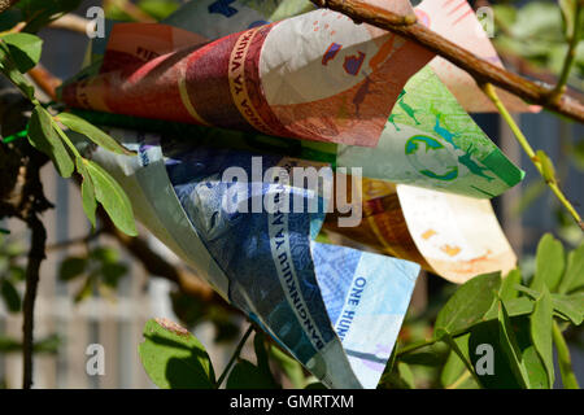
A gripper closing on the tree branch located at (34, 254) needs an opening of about 0.6 centimetres.
